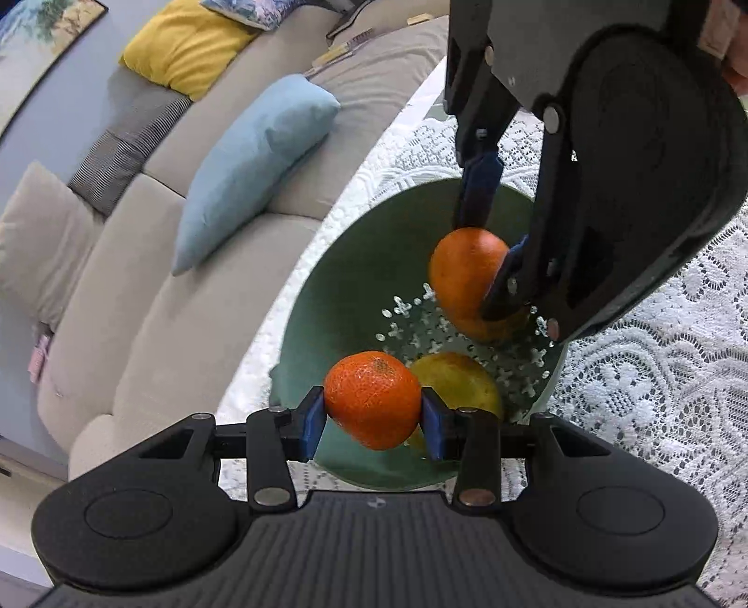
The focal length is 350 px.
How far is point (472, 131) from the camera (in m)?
0.124
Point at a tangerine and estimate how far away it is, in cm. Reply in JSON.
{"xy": [372, 395], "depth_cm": 13.1}
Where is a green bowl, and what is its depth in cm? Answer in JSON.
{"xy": [377, 260], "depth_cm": 27.2}
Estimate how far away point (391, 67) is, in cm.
60.0
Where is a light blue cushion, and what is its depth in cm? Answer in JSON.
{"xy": [292, 117], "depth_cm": 51.2}
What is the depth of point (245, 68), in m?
0.935
